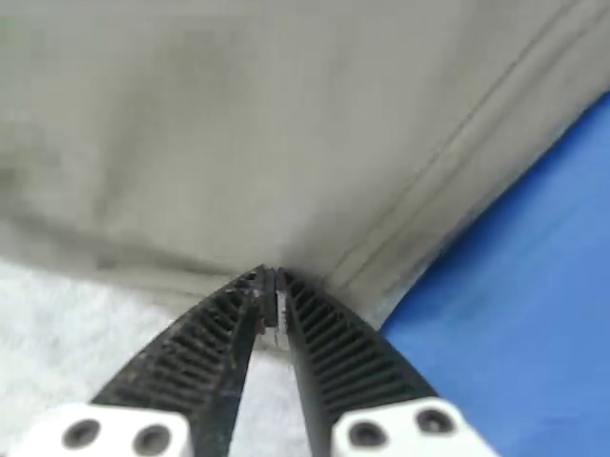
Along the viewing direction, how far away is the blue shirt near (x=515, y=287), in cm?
About 11.9 cm

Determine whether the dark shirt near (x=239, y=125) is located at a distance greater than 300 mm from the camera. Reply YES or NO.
NO

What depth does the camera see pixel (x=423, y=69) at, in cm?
About 10.7 cm

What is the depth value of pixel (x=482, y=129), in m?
About 0.112 m

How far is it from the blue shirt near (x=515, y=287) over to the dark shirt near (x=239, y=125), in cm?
About 8.9 cm

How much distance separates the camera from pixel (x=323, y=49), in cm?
About 10.8 cm

